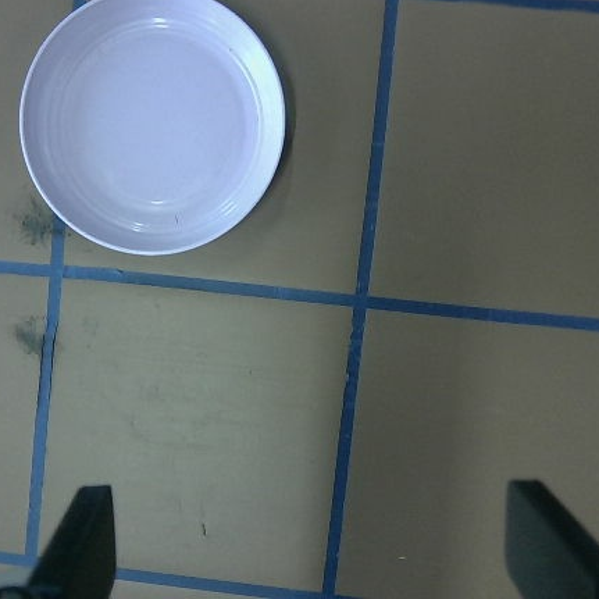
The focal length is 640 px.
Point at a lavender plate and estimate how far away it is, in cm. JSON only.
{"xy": [152, 118], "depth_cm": 49.9}
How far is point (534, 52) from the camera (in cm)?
48.4
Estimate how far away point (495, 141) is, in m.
0.488
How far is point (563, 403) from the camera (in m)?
0.494
